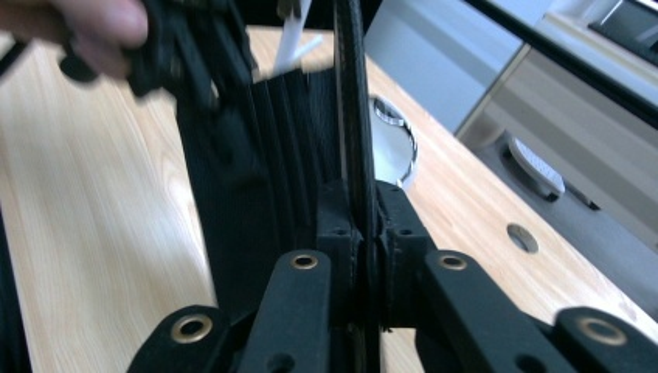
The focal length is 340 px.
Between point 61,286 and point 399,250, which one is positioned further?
point 61,286

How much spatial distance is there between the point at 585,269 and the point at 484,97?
3.579ft

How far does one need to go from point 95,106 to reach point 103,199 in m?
0.128

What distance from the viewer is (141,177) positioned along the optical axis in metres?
0.315

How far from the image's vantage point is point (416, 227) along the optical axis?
0.273 feet

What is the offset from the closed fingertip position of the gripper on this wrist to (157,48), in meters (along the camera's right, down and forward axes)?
(-0.085, -0.068, 0.038)

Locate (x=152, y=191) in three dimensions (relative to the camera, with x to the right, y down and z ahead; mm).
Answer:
(-162, 5, 310)

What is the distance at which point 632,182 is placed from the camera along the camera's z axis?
1.116 m

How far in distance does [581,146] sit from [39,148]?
1.480 m

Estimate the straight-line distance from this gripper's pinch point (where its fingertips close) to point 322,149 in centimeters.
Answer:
6.8

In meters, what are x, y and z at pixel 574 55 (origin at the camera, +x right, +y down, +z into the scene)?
(0.669, -0.355, 0.908)

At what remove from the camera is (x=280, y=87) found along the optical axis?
0.171 m

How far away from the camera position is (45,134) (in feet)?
1.016

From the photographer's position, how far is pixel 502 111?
139.0cm

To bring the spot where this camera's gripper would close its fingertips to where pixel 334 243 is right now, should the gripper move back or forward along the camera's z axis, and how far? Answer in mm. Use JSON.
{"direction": "back", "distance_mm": 33}

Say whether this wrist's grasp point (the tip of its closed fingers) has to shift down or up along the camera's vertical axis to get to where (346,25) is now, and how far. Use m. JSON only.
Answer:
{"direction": "up", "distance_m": 0.052}

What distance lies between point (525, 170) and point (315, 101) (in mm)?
1912

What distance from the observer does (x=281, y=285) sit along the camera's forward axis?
6.5 cm

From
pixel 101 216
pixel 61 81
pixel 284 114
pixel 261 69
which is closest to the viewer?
pixel 284 114

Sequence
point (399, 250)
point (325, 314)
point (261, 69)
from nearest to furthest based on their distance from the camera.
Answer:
point (325, 314)
point (399, 250)
point (261, 69)

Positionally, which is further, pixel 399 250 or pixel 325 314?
pixel 399 250

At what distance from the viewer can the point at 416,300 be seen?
0.077 m

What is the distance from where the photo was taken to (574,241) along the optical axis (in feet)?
5.040

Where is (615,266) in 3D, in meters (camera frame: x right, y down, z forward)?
(1.295, 0.363, 1.511)

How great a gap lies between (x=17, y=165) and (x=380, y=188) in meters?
0.325

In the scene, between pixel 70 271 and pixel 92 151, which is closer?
pixel 70 271

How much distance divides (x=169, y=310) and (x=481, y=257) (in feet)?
1.125
